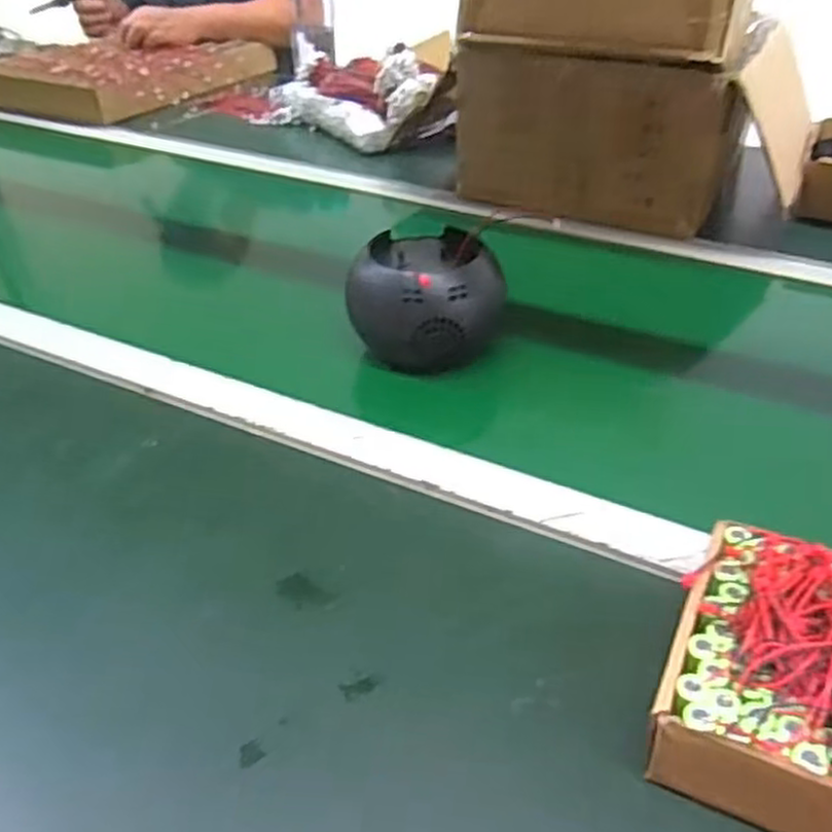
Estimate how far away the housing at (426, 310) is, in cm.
65.1
